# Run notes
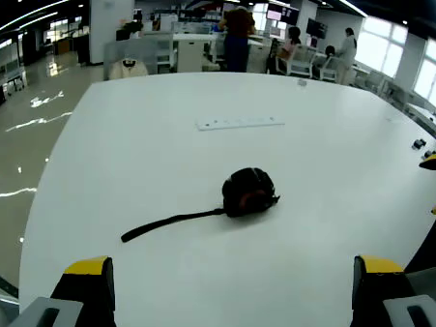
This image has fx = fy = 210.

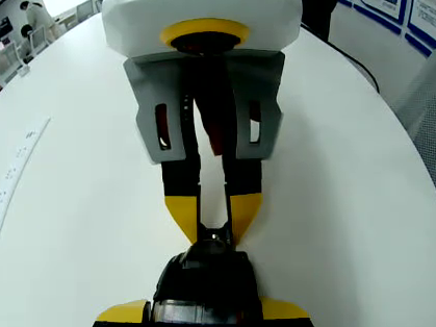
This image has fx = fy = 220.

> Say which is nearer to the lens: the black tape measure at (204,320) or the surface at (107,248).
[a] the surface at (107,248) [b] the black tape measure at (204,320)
[b] the black tape measure at (204,320)
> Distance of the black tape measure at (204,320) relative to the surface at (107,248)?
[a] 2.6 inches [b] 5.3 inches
[b] 5.3 inches
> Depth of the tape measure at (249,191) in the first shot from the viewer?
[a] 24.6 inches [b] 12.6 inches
[b] 12.6 inches
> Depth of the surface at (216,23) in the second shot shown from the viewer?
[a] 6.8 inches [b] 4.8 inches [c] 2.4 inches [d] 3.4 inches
[c] 2.4 inches
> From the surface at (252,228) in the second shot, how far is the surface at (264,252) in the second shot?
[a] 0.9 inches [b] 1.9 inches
[a] 0.9 inches
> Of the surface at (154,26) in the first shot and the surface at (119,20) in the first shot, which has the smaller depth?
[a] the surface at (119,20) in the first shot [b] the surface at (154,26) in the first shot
[a] the surface at (119,20) in the first shot
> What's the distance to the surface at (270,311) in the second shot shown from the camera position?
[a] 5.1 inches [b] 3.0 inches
[b] 3.0 inches
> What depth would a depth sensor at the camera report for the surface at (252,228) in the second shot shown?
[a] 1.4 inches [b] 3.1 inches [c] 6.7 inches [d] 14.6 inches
[c] 6.7 inches
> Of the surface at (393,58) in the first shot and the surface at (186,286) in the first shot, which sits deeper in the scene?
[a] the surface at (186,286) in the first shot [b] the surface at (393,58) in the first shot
[b] the surface at (393,58) in the first shot
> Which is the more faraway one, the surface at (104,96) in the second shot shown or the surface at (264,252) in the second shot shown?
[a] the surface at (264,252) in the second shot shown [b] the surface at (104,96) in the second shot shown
[b] the surface at (104,96) in the second shot shown
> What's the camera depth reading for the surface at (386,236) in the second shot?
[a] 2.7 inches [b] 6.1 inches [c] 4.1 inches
[b] 6.1 inches
